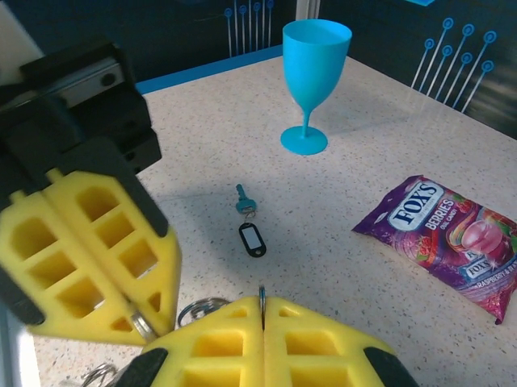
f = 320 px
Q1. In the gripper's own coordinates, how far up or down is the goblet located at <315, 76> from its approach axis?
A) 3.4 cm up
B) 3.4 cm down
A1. A) 3.4 cm up

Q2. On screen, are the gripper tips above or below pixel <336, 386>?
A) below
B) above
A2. B) above

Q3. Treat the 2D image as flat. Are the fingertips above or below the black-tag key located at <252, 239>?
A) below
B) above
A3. A) below

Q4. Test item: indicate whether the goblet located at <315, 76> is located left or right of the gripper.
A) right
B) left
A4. A) right

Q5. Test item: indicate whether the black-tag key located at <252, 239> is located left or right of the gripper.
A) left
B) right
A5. A) left

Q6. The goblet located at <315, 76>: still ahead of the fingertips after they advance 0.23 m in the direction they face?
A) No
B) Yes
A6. B) Yes

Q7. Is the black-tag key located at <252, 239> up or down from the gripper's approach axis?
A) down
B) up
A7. A) down

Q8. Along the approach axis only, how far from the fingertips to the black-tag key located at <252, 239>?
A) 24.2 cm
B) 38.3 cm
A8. A) 24.2 cm

